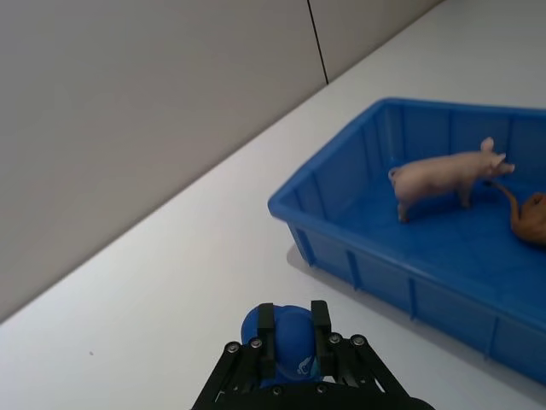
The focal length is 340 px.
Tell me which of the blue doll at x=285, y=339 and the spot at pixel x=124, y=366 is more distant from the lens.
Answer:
The spot at pixel x=124, y=366.
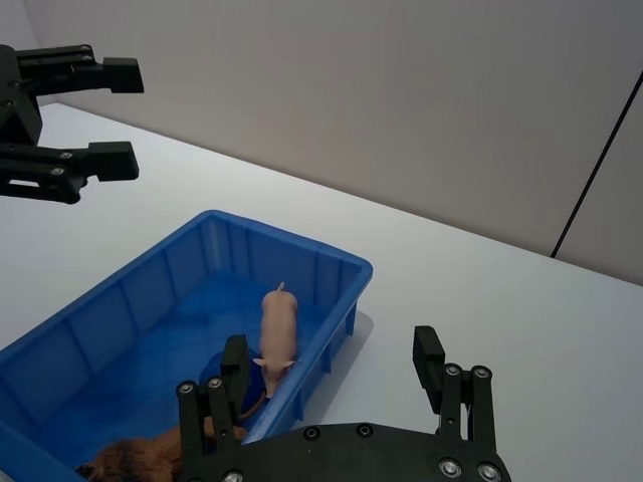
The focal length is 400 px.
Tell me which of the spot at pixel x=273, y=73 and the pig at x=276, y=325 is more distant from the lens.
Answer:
The spot at pixel x=273, y=73.
